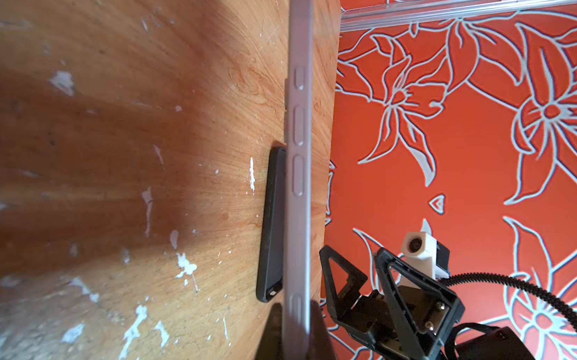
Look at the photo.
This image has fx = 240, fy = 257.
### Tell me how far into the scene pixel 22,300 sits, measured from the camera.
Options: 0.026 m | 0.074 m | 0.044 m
0.074 m

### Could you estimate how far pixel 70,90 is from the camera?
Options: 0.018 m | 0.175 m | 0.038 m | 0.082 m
0.082 m

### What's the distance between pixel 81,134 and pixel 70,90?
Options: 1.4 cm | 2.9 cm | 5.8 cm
1.4 cm

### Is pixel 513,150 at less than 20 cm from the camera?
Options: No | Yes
No

